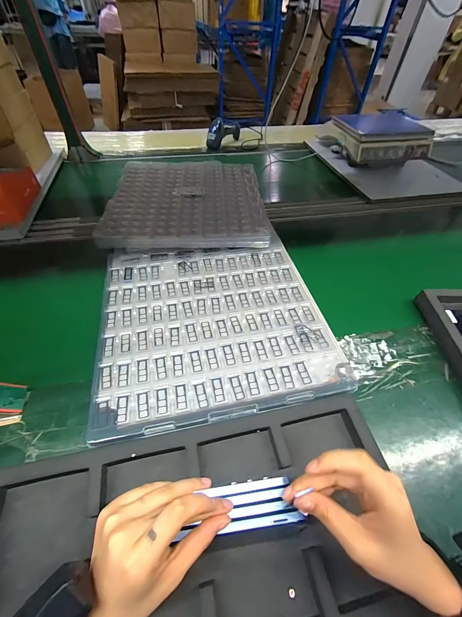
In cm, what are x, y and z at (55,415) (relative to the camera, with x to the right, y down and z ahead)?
(-25.6, 15.7, 37.3)

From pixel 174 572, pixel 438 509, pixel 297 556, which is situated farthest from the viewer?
pixel 438 509

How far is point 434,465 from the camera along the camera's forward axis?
358 mm

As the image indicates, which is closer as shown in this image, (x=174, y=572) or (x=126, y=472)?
(x=174, y=572)

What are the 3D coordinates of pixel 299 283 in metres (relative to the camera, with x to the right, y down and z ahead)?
(0.144, -0.051, 0.538)

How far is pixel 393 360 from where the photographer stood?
0.46m

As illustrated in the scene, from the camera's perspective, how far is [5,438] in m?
0.36

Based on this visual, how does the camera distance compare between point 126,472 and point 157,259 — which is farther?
point 157,259

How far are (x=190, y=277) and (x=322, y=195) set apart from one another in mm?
876

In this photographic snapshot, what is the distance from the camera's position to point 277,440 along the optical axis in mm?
340

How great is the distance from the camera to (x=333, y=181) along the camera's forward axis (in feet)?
3.53

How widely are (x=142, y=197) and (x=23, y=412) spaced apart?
0.54 metres

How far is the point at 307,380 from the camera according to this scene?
401 mm

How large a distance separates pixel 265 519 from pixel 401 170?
1315 mm

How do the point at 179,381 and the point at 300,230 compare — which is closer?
the point at 179,381

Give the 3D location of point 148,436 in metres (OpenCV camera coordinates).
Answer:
(-0.110, 0.172, 0.342)

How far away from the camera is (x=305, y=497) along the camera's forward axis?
21.8cm

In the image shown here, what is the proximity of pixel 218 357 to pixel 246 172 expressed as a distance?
619mm

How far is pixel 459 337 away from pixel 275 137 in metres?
1.13

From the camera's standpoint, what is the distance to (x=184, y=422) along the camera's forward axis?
0.35 meters

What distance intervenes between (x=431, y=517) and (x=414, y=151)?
121.4cm

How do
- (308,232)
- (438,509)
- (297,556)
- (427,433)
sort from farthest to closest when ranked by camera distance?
1. (308,232)
2. (427,433)
3. (438,509)
4. (297,556)

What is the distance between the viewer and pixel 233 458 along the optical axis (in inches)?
13.48
